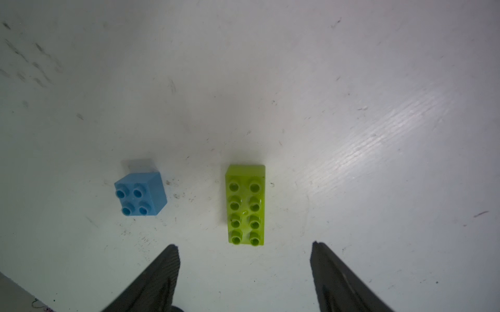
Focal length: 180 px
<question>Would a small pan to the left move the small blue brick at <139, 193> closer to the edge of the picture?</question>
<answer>no</answer>
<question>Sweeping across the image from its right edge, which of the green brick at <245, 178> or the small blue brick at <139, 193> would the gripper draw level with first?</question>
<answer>the green brick</answer>
